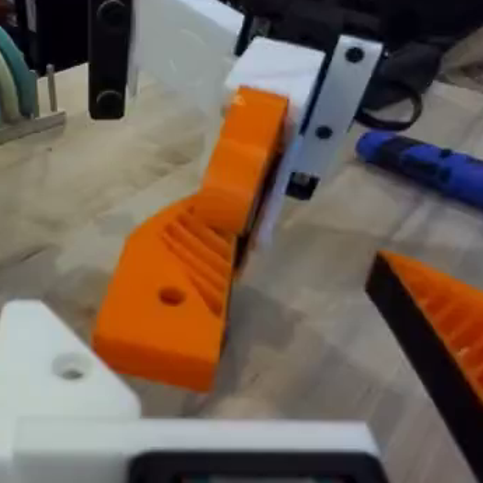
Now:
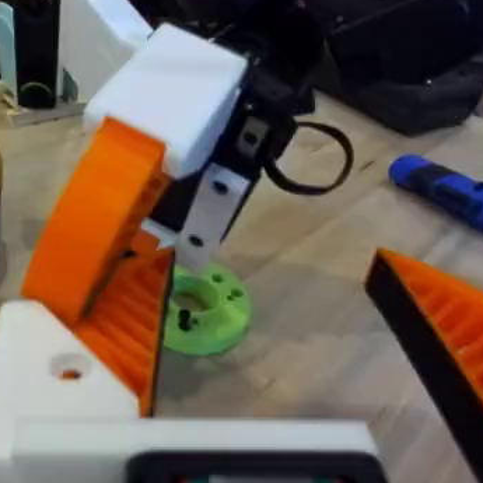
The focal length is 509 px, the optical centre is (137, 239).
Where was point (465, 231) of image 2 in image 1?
[436, 200]
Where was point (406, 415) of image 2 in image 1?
[391, 391]
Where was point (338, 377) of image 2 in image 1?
[321, 362]
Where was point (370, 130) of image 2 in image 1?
hidden
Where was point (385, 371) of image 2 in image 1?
[368, 350]
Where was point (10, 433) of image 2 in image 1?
on the gripper
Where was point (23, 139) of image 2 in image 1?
out of view
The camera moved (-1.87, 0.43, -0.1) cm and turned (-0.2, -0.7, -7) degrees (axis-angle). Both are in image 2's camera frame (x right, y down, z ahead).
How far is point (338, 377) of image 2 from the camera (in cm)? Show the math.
Match in image 1: (321, 362)
Lens distortion: small
Without the rotation = (321, 362) rotated by (0.2, 0.7, 7) degrees = (312, 383)
Shift in x = 312 − 338 = -26 px
Pixels from centre = 312 − 137 = 175 px
Depth = (focal length × move right − pixels from centre × move ahead) / shift = (509 × (-1.87) − 175 × (-0.1)) / (-26) = (-951.83 − (-17.5)) / (-26) = -934.33 / (-26) = 35.9 cm
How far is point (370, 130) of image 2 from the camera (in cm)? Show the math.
Match in image 1: hidden, so can't triangulate
Depth ≈ 72.7 cm
